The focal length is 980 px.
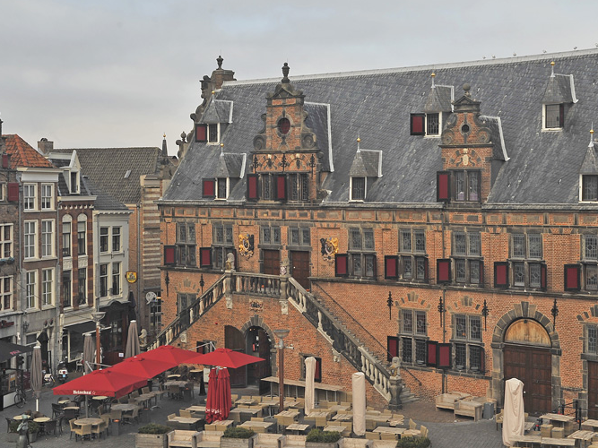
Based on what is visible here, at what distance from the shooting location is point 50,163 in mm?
51904

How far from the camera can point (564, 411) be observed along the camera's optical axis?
39106 millimetres

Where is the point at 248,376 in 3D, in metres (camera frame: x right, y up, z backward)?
(-2.53, -7.70, -49.48)

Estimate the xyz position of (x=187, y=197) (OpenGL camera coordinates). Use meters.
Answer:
(-6.04, 1.44, -53.46)

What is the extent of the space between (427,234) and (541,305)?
6.34 meters

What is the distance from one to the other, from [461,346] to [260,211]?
12917 mm

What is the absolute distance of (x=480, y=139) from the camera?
42.6 meters

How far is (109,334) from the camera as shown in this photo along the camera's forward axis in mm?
57671

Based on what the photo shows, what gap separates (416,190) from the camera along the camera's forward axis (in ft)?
148

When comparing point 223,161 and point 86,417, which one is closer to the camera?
point 86,417

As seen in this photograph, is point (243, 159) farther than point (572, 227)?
Yes

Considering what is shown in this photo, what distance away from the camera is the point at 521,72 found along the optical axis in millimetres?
45827

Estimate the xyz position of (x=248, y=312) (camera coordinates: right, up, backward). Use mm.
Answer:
(-2442, -4300, -47814)

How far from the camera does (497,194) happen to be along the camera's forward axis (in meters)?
42.1

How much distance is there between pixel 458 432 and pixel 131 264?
2870cm

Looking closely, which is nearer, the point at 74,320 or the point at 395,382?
the point at 395,382

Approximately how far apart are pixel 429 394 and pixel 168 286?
674 inches

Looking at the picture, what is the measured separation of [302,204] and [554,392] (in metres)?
15.3

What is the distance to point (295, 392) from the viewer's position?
45.3 metres

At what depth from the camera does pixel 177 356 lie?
133 ft

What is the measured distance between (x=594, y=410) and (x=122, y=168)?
37.9m
